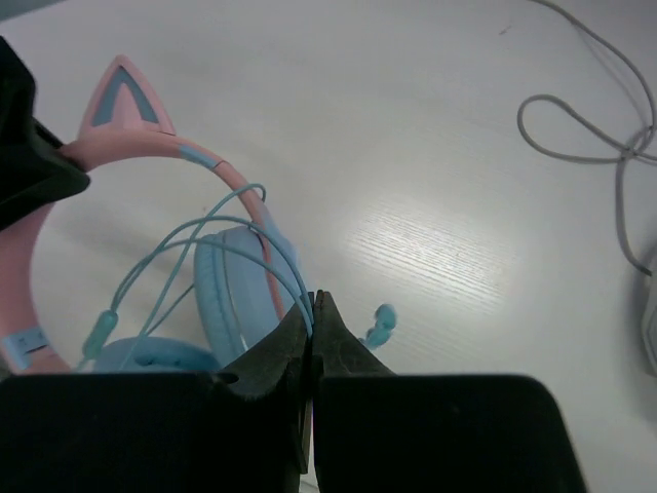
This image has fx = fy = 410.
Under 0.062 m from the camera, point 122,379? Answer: yep
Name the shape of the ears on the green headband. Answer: Cat ears, but the headband is pink.
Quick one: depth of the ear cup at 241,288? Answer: 0.210 m
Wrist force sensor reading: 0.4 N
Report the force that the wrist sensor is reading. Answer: 0.4 N
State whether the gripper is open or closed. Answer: The gripper is closed, with its fingertips together.
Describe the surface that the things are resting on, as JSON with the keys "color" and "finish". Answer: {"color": "white", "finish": "smooth, slightly shiny"}
